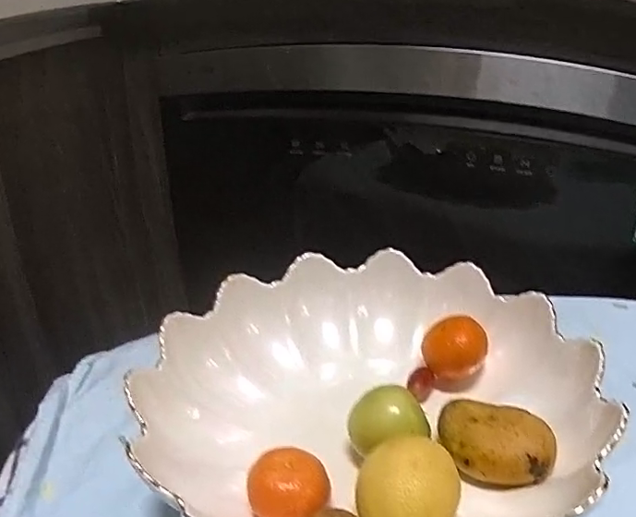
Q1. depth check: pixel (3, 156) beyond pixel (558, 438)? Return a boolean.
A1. true

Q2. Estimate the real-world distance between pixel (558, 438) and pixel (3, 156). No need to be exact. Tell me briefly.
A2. Roughly 527 millimeters.

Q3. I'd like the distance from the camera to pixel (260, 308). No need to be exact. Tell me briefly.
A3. 405 millimeters from the camera.

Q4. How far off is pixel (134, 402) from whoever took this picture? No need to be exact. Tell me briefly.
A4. 298 millimeters.

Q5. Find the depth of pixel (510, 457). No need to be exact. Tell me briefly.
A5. The camera is 284 millimeters from pixel (510, 457).

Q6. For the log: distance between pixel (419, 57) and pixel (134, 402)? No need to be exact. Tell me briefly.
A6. Somewhere around 416 millimeters.

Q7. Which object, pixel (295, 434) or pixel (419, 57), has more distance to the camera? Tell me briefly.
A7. Pixel (419, 57) is the farther one.

